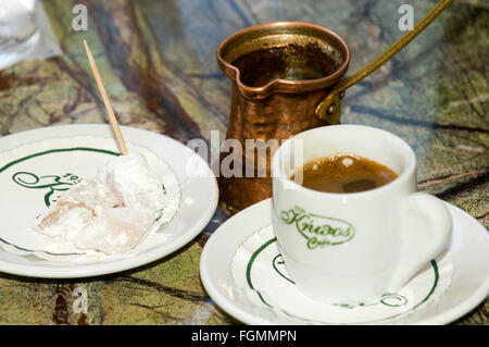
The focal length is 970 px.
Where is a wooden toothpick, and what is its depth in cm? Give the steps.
Pixel: (107, 102)
Edges: (84, 40), (125, 155)
Size in the image = √((125 - 84)² + (155 - 40)²) = 122 px
True size ≈ 6.1 cm
Depth = focal length · true size / size in the image = 970 · 6.1 / 122 = 48.5 cm
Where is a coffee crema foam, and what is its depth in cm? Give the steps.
Pixel: (345, 174)
Edges: (293, 174), (397, 175)
Size in the image = √((397 - 293)² + (175 - 174)²) = 104 px
True size ≈ 4.3 cm
Depth = focal length · true size / size in the image = 970 · 4.3 / 104 = 40.1 cm
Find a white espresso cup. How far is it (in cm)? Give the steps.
Pixel: (354, 221)
Edges: (285, 143), (409, 277)
Size in the image = √((409 - 285)² + (277 - 143)²) = 183 px
True size ≈ 7.3 cm
Depth = focal length · true size / size in the image = 970 · 7.3 / 183 = 38.7 cm
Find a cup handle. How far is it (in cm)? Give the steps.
Pixel: (419, 236)
Edges: (396, 292), (435, 197)
Size in the image = √((435 - 396)² + (292 - 197)²) = 103 px
True size ≈ 4.0 cm
Depth = focal length · true size / size in the image = 970 · 4.0 / 103 = 37.7 cm
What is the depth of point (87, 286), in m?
0.433
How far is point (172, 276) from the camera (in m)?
0.438
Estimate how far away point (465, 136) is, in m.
0.521
